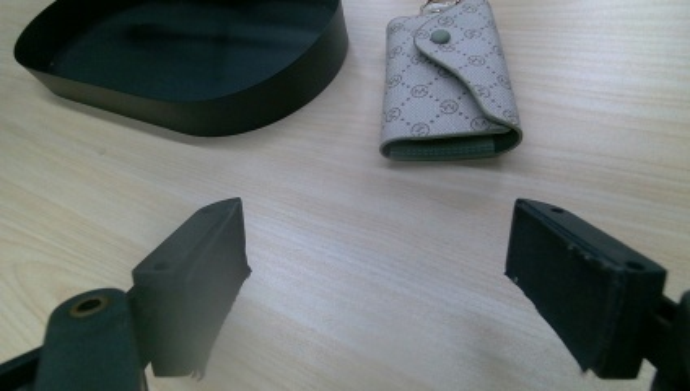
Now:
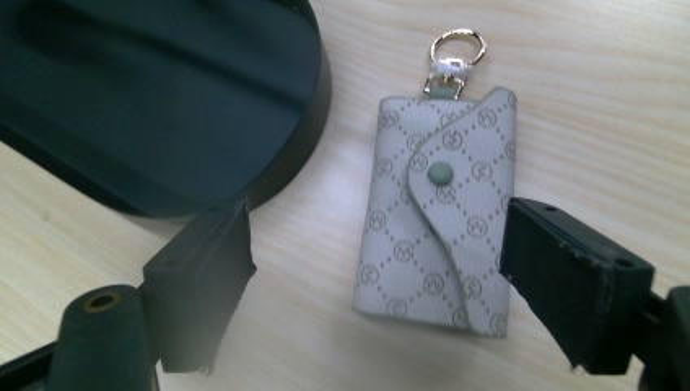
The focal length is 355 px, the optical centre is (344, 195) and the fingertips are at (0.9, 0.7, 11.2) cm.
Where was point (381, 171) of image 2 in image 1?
[393, 54]
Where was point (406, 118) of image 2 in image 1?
[408, 24]
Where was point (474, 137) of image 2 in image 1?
[462, 18]
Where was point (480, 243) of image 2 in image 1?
[482, 68]
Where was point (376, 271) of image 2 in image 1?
[398, 109]
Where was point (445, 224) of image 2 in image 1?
[450, 60]
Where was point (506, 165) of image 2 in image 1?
[491, 31]
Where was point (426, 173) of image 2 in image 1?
[429, 39]
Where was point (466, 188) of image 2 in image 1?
[462, 43]
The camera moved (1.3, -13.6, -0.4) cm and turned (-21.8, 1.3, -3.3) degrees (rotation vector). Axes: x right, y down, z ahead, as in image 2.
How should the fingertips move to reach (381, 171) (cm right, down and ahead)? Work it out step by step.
Same point in image 1: (393, 54)
Lens distortion: small
Without the rotation = (393, 54) rotated by (21.8, -1.3, 3.3) degrees = (412, -136)
Shift in y = -136 − 171 = -307 px
Pixels from centre = -136 − 195 = -331 px
Depth = (focal length × move down − pixels from centre × move ahead) ÷ shift = (355 × (-13.6) − (-331) × (-0.4)) ÷ (-307) = (-4828 − 132.4) ÷ (-307) = -4960.4 ÷ (-307) = 16.2 cm
Right of the camera = (x − centre x) × depth ÷ focal length = (381 − 344) × 16.2 ÷ 355 = 1.7 cm
Down from the camera = (y − centre y) × depth ÷ focal length = (171 − 195) × 16.2 ÷ 355 = -1.1 cm
Offset = (right, down, depth) − fingertips = (1.7, -1.1, 16.2) − (0.9, 0.7, 11.2) = (0.8, -1.8, 5.0) cm
If I closed now, would that point be between the fingertips? no
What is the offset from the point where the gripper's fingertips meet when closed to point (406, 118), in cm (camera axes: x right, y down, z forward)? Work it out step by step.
Same point in image 1: (408, 24)
Lens distortion: small
Without the rotation = (408, 24) rotated by (21.8, -1.3, 3.3) degrees = (437, -185)
Shift in y = -185 − 118 = -303 px
Pixels from centre = -185 − 195 = -380 px
Depth = (focal length × move down − pixels from centre × move ahead) ÷ shift = (355 × (-13.6) − (-380) × (-0.4)) ÷ (-303) = (-4828 − 152) ÷ (-303) = -4980 ÷ (-303) = 16.4 cm
Right of the camera = (x − centre x) × depth ÷ focal length = (406 − 344) × 16.4 ÷ 355 = 2.9 cm
Down from the camera = (y − centre y) × depth ÷ focal length = (118 − 195) × 16.4 ÷ 355 = -3.6 cm
Offset = (right, down, depth) − fingertips = (2.9, -3.6, 16.4) − (0.9, 0.7, 11.2) = (2.0, -4.3, 5.2) cm
If I closed now, would that point be between the fingertips? no
